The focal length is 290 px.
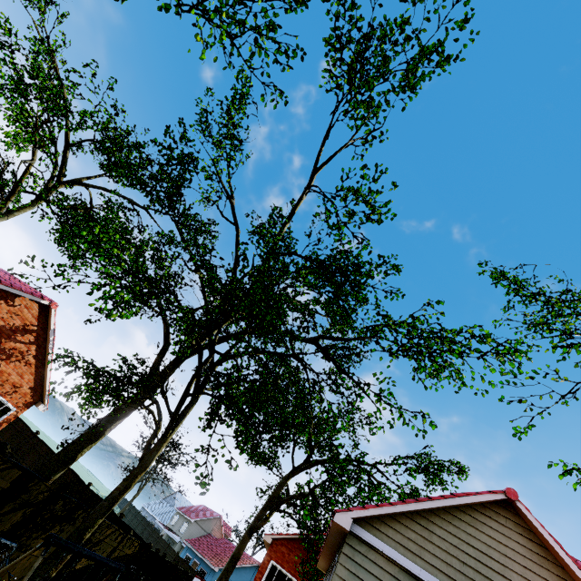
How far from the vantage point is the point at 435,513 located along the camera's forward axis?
8.88m

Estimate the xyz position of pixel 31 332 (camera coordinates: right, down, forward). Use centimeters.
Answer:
(-1331, 217, 1492)

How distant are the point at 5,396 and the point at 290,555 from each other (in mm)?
20230

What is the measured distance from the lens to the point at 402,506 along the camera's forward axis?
8805 millimetres

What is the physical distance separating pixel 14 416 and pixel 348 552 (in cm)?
1797

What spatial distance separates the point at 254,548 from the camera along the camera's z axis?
5128cm

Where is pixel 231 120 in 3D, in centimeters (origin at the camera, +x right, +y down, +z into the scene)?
(-385, -1103, 1883)

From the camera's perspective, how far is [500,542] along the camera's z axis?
8.38 metres

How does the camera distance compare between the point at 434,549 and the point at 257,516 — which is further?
the point at 257,516

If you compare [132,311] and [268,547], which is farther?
[268,547]

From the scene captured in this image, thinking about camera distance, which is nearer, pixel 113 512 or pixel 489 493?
pixel 489 493

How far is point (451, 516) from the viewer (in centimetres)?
882

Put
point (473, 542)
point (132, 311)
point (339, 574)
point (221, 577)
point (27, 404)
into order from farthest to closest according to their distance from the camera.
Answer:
point (221, 577), point (27, 404), point (132, 311), point (473, 542), point (339, 574)

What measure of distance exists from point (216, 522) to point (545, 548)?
62.2m

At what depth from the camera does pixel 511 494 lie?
8984 mm

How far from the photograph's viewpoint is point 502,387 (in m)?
7.38

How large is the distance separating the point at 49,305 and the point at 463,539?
19.7 meters

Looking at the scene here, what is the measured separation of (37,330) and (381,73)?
824 inches

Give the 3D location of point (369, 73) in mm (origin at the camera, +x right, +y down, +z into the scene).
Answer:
(3514, -9689, 13000)

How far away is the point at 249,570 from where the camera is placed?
3697 centimetres

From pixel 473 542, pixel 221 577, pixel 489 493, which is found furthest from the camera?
pixel 221 577

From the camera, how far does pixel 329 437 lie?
13539mm

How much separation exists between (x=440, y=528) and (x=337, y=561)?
3.22m
